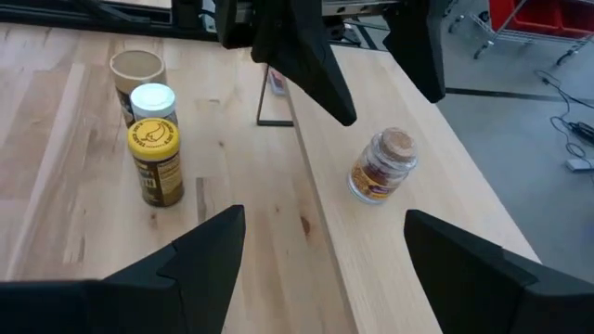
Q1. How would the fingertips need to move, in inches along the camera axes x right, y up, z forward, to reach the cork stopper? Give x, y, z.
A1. 2.5, 1.5, 4.7

